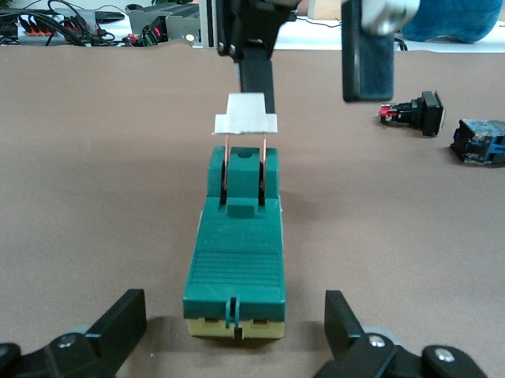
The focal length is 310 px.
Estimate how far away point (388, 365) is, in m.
0.095
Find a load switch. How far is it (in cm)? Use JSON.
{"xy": [237, 245], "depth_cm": 14.8}
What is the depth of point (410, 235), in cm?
20.0
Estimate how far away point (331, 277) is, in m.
0.171
